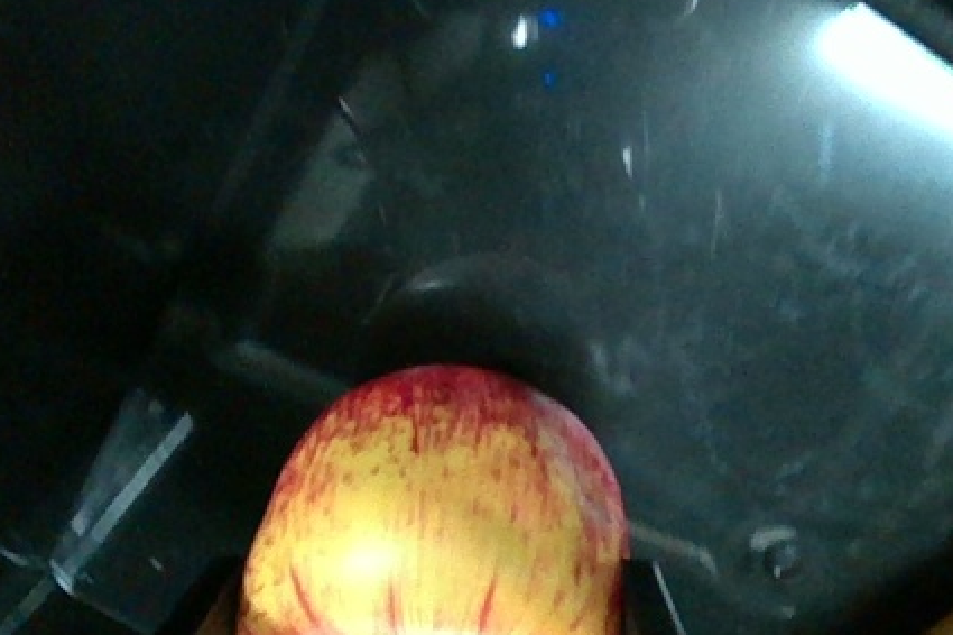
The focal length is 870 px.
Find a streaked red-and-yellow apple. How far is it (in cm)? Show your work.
Location: (433, 595)
Edges: (242, 589), (621, 603)
Size in pixels = √((621 − 242)² + (603 − 589)²) = 379 px
Real size ≈ 6.1 cm
Distance from the camera = focal length × real size ÷ size in pixels = 870 × 6.1 ÷ 379 = 14.0 cm
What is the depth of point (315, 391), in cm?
20.0
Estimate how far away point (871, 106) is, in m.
0.166
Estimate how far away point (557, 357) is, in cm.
19.1
